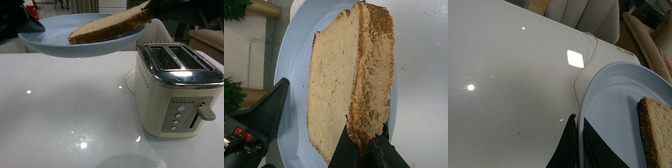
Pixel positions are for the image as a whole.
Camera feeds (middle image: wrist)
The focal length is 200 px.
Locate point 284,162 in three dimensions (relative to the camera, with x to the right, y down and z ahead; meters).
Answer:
(-0.063, 0.096, 0.247)

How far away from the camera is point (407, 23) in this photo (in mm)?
434

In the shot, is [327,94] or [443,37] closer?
[327,94]

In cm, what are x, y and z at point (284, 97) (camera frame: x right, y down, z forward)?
(-7.0, 1.8, 27.2)

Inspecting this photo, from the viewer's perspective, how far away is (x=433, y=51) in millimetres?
385

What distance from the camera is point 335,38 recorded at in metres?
0.14

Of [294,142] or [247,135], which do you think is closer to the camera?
[247,135]

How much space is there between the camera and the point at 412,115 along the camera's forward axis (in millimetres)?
415

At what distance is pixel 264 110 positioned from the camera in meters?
0.25

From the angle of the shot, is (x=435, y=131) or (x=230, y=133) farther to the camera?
(x=435, y=131)

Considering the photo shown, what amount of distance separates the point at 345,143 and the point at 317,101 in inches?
3.56

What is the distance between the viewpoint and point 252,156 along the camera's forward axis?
248 mm

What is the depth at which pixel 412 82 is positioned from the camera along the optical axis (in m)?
0.42

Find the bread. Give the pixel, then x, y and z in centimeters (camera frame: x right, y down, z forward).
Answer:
(343, 78), at (0.5, -0.3, 11.7)

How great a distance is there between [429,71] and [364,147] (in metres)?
0.36

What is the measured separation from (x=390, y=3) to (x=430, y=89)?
23.0 centimetres

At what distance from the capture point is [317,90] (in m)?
0.17

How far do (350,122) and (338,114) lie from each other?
0.144 feet

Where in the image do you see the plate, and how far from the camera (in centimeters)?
(296, 53), 27.0 centimeters
